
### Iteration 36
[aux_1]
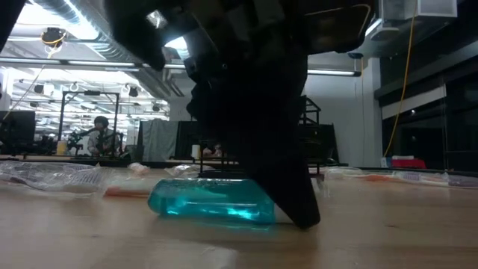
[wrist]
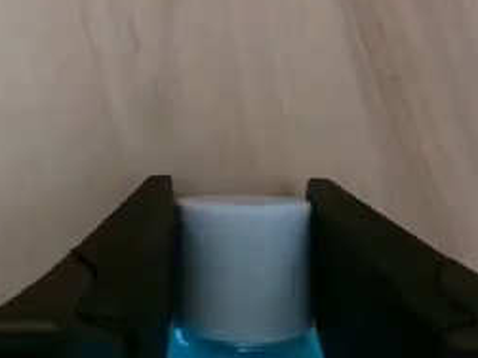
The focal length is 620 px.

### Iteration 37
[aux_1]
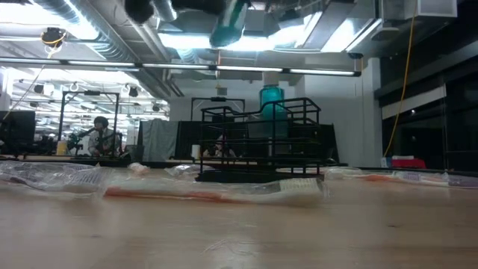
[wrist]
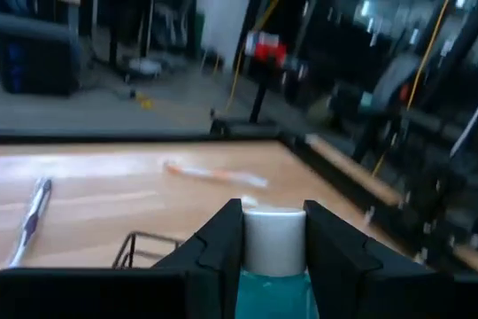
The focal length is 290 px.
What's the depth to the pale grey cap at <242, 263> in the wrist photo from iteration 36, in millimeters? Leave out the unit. 92
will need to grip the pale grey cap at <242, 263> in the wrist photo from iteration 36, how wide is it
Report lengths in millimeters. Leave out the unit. 19
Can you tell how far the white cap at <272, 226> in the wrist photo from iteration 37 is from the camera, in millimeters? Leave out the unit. 89
